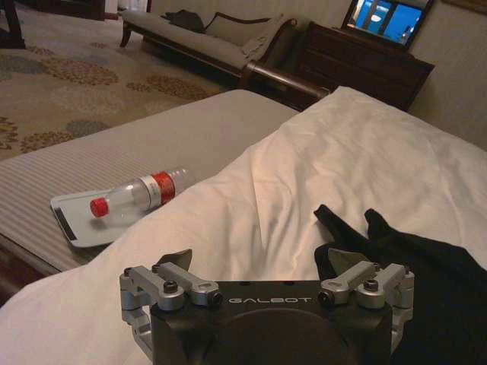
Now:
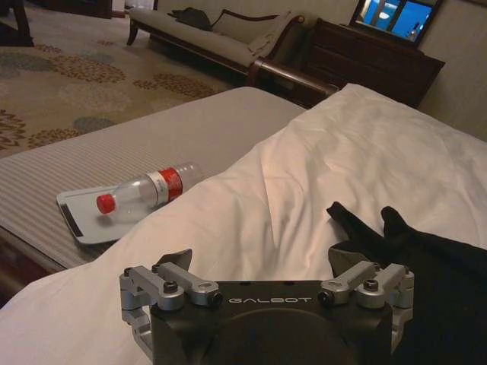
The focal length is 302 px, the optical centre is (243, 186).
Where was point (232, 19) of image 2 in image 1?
[225, 21]
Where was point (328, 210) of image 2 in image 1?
[315, 212]
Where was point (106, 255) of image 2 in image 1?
[100, 258]
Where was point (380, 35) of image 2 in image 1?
[371, 38]
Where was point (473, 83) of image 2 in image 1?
[462, 85]
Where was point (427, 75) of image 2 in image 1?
[417, 78]
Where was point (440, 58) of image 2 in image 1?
[429, 61]
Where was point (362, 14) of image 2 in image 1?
[354, 17]
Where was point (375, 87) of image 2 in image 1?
[367, 90]
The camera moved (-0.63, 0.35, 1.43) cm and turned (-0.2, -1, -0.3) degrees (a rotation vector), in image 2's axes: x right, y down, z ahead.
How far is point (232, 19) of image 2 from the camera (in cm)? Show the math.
Same point in image 1: (225, 21)
Lens distortion: small
With the camera's turn undone = (225, 21) rotated by (0.2, 1, 0.3) degrees = (231, 20)
Disparity in x = 231 − 232 = -1 px, too small to triangulate
Depth ≈ 321.3 cm
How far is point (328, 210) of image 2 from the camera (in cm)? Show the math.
Same point in image 1: (315, 212)
Lens distortion: small
With the camera's turn undone = (315, 212) rotated by (0.2, 1, 0.3) degrees = (320, 211)
Disparity in x = 320 − 328 = -8 px, too small to triangulate
Depth ≈ 41.3 cm
